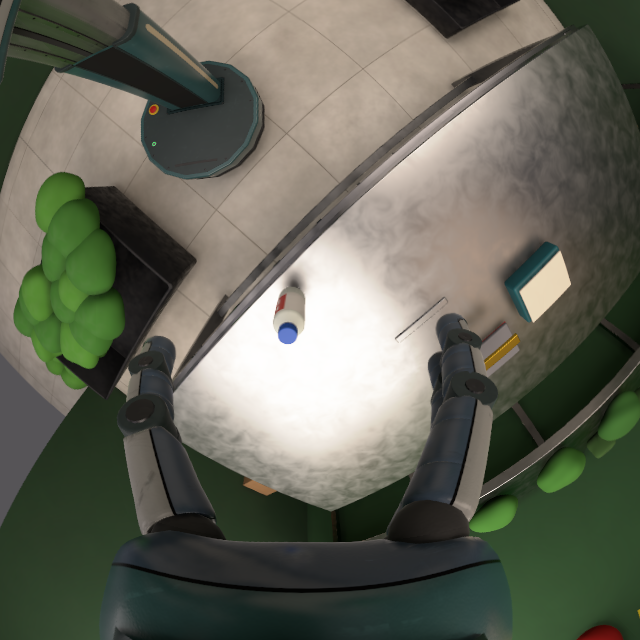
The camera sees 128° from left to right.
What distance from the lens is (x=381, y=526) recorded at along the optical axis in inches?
68.48

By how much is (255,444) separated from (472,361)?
855 mm

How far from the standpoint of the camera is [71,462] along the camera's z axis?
1135 mm

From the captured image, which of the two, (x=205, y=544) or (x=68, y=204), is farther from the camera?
(x=68, y=204)

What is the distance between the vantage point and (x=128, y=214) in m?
1.095

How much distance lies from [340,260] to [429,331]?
27.5cm

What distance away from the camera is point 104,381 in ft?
4.617

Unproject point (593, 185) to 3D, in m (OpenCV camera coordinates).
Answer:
(0.737, -0.362, 0.452)

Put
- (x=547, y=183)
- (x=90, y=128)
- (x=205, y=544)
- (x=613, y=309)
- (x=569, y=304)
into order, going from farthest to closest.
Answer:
(x=613, y=309) > (x=90, y=128) > (x=569, y=304) > (x=547, y=183) > (x=205, y=544)

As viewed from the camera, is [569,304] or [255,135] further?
[255,135]

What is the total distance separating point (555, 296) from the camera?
537 millimetres

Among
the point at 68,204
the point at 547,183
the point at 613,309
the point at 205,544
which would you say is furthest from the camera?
the point at 613,309

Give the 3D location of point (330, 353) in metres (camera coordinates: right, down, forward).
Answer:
(0.024, 0.077, 0.655)

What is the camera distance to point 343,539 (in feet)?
6.114

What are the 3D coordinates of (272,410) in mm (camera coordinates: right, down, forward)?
(-128, 244, 738)

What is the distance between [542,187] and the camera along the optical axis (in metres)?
0.471

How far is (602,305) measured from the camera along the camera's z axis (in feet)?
2.061

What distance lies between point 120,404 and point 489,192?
241.8 cm

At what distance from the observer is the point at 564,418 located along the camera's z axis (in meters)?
1.256

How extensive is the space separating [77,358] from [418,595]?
1.477m

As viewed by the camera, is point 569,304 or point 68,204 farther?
point 68,204

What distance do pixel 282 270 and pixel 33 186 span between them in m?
2.007

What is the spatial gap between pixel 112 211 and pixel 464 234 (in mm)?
1372
